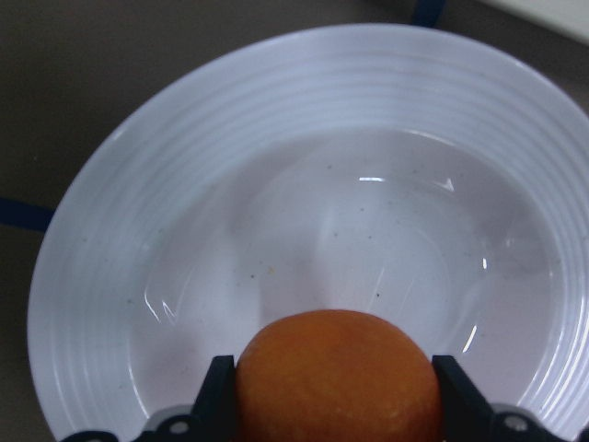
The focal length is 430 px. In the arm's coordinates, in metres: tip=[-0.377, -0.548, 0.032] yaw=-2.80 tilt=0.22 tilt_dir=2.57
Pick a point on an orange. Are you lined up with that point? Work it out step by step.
Orange: at (336, 378)
Going straight down, the gripper lands at: (319, 344)
Offset right in the image ≈ -0.005 m, ignoring height (the point only appears right of the landing spot because of the viewpoint)
Offset up in the image ≈ 0.023 m, ignoring height (the point only appears below the landing spot because of the viewpoint)
Image right, in the arm's axes = (cos(yaw), sin(yaw)) = (cos(-2.80), sin(-2.80)) = (-0.942, -0.335)
Image up, in the arm's axes = (-sin(yaw), cos(yaw)) = (0.335, -0.942)
Move = offset right × image right + offset up × image up = -0.005 × (-0.942, -0.335) + 0.023 × (0.335, -0.942) = (0.012, -0.020) m
Target = tip + move = (-0.377, -0.548) + (0.012, -0.020) = (-0.365, -0.568) m
Length of the move = √(0.012² + (-0.020)²) = 0.023 m
Lined up (within 0.02 m)? 0.023 ≥ 0.02, so no
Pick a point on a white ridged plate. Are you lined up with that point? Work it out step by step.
White ridged plate: at (111, 277)
Going straight down, the gripper lands at: (319, 344)
Offset right in the image ≈ -0.073 m
Offset up in the image ≈ 0.044 m
Image right, in the arm's axes = (cos(yaw), sin(yaw)) = (cos(-2.80), sin(-2.80)) = (-0.942, -0.335)
Image up, in the arm's axes = (-sin(yaw), cos(yaw)) = (0.335, -0.942)
Move = offset right × image right + offset up × image up = -0.073 × (-0.942, -0.335) + 0.044 × (0.335, -0.942) = (0.084, -0.017) m
Target = tip + move = (-0.377, -0.548) + (0.084, -0.017) = (-0.293, -0.565) m
Length of the move = √(0.084² + (-0.017)²) = 0.086 m
Lined up (within 0.02 m)? 0.086 ≥ 0.02, so no
